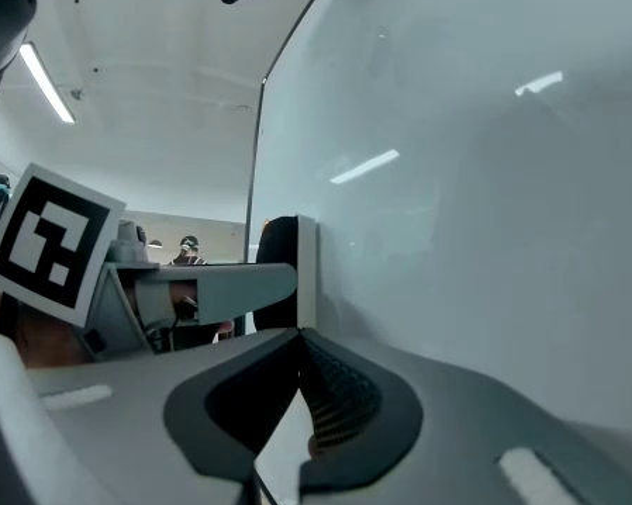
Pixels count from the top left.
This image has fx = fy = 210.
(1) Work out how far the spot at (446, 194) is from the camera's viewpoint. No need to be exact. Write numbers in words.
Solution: ten centimetres
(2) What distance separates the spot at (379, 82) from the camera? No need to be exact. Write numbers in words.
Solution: fourteen centimetres
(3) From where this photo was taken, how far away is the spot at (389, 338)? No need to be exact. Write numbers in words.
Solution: thirteen centimetres
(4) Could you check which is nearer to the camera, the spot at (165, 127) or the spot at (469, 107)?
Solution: the spot at (469, 107)
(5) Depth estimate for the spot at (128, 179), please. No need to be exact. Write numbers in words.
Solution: two hundred ninety-one centimetres
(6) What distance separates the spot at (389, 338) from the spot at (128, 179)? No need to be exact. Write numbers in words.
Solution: four hundred sixty-four centimetres
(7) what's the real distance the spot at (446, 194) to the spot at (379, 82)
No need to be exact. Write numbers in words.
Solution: twelve centimetres
